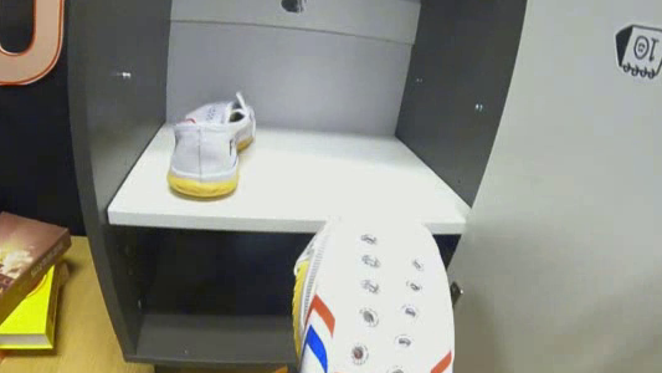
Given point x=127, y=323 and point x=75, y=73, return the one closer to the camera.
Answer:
point x=75, y=73
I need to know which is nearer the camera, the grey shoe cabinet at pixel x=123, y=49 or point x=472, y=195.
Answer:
grey shoe cabinet at pixel x=123, y=49
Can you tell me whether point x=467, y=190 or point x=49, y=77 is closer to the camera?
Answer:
point x=467, y=190
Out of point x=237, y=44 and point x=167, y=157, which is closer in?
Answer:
point x=167, y=157
